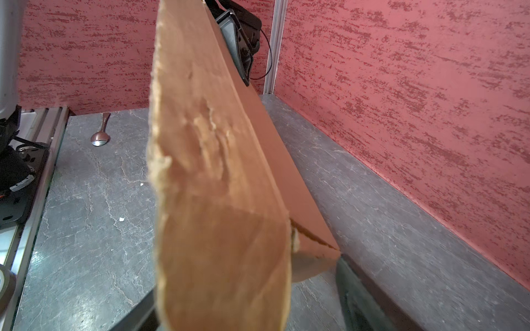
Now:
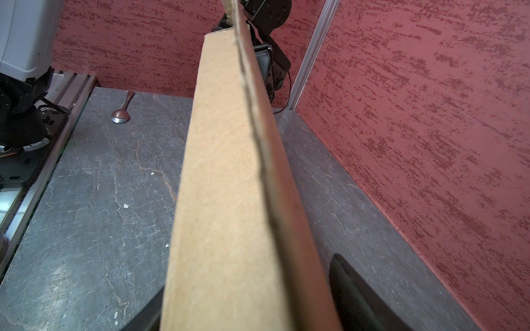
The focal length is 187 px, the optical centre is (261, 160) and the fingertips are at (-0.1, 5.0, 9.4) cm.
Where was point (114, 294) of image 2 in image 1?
[125, 298]
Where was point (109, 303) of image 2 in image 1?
[122, 307]
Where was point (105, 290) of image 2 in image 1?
[115, 296]
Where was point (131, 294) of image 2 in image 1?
[142, 294]
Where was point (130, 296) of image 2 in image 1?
[141, 296]
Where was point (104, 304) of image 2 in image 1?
[118, 308]
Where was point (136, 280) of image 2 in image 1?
[143, 281]
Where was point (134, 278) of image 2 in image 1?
[142, 280]
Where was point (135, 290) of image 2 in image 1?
[145, 290]
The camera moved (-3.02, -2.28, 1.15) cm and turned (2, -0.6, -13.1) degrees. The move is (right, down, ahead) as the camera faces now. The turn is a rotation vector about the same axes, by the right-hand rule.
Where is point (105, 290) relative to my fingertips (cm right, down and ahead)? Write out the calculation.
Match in image 1: (115, 296)
Lens distortion: small
With the camera's turn undone = (115, 296) rotated by (-2, 0.6, 13.1) degrees = (87, 267)
Shift in y = 267 − 290 = -23 px
Pixels from centre = 267 − 160 = 107 px
Depth = (focal length × move down − pixels from centre × move ahead) ÷ shift = (187 × (-2.28) − 107 × 1.15) ÷ (-23) = (-426.36 − 123.05) ÷ (-23) = -549.41 ÷ (-23) = 23.9 cm
Right of the camera ≈ -20.2 cm
Down from the camera ≈ 15.7 cm
From the fingertips = (right, down, depth) − fingertips = (-20.2, 15.7, 23.9) − (-0.1, 5.0, 9.4) = (-20.1, 10.7, 14.5) cm
Would the fingertips close on that exact spot? no
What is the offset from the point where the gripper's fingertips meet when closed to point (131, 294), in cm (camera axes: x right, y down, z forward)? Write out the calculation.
Match in image 1: (142, 294)
Lens distortion: small
With the camera's turn undone = (142, 294) rotated by (-2, 0.6, 13.1) degrees = (114, 272)
Shift in y = 272 − 294 = -22 px
Pixels from centre = 272 − 160 = 112 px
Depth = (focal length × move down − pixels from centre × move ahead) ÷ shift = (187 × (-2.28) − 112 × 1.15) ÷ (-22) = (-426.36 − 128.8) ÷ (-22) = -555.16 ÷ (-22) = 25.2 cm
Right of the camera ≈ -17.6 cm
Down from the camera ≈ 17.1 cm
From the fingertips = (right, down, depth) − fingertips = (-17.6, 17.1, 25.2) − (-0.1, 5.0, 9.4) = (-17.5, 12.1, 15.8) cm
Would the fingertips close on that exact spot? no
